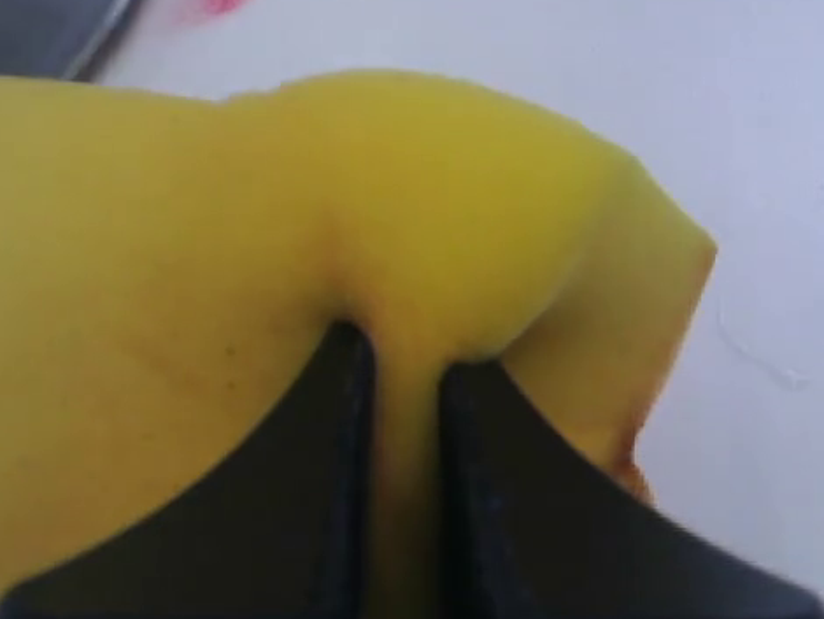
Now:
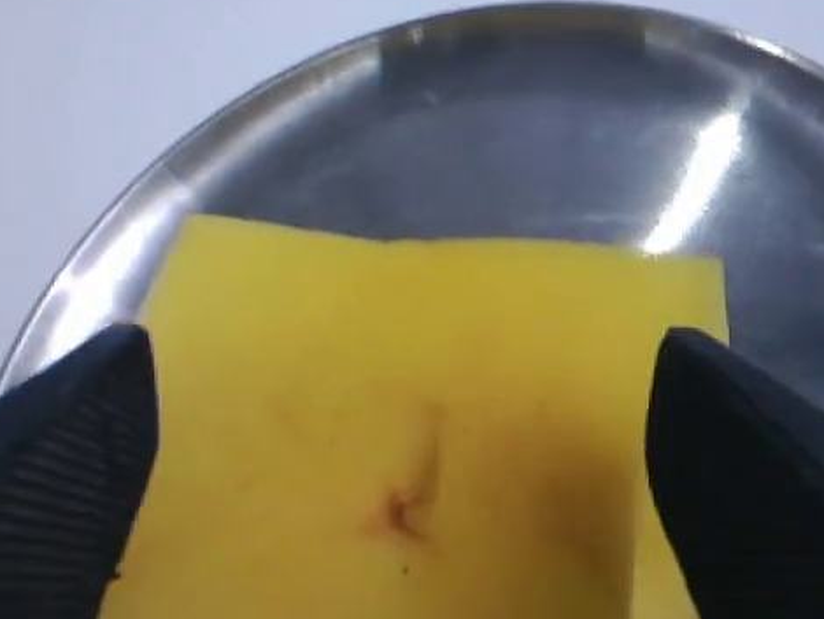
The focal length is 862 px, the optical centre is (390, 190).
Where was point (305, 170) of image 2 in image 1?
out of view
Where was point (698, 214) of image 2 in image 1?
out of view
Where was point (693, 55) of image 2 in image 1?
out of view
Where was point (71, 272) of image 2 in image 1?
out of view
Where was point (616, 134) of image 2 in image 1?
out of view
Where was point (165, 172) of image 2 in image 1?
out of view
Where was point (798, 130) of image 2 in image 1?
out of view
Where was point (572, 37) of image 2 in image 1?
out of view
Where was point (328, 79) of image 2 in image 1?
out of view
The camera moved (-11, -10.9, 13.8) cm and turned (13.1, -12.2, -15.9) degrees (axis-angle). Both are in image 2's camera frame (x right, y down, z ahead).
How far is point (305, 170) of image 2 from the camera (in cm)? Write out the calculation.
Same point in image 1: out of view, so can't triangulate
Estimated depth ≈ 29.1 cm
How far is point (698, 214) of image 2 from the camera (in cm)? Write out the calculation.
Same point in image 1: out of view, so can't triangulate
Estimated depth ≈ 23.7 cm
